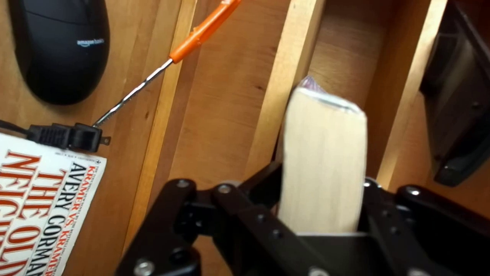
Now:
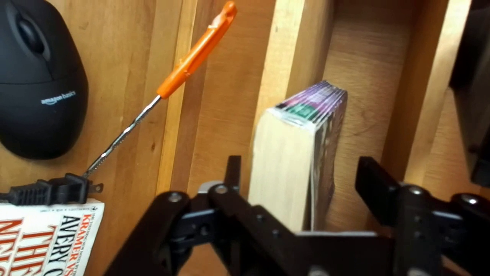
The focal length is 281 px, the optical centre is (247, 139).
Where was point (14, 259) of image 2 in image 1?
[28, 197]
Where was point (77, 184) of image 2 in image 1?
[91, 132]
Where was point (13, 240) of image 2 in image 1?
[30, 176]
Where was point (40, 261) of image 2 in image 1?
[48, 204]
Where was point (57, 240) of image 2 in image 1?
[65, 186]
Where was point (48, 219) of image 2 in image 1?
[60, 162]
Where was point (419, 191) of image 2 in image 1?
on the gripper
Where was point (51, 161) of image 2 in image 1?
[64, 108]
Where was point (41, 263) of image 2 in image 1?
[49, 206]
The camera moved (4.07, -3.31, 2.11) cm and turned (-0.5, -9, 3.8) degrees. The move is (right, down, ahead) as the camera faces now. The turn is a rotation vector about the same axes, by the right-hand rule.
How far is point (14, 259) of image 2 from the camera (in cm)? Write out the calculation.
In image 1: (28, 197)
Lens distortion: small
Corrected for the turn = (28, 197) rotated by (0.5, 9, -3.8) degrees = (96, 200)
Shift in x = 96 - 14 = 82 px
Pixels from centre = 96 - 247 = -151 px
Depth = (focal length * move right - pixels from centre * move ahead) / shift = (281 * 4.07 - (-151) * 2.11) / 82 = (1143.67 - (-318.61)) / 82 = 1462.28 / 82 = 17.8 cm
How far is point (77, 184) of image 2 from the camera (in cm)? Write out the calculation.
In image 1: (91, 132)
Lens distortion: small
Corrected for the turn = (91, 132) rotated by (0.5, 9, -3.8) degrees = (144, 138)
Shift in x = 144 - 77 = 67 px
Pixels from centre = 144 - 247 = -103 px
Depth = (focal length * move right - pixels from centre * move ahead) / shift = (281 * 4.07 - (-103) * 2.11) / 67 = (1143.67 - (-217.33)) / 67 = 1361 / 67 = 20.3 cm
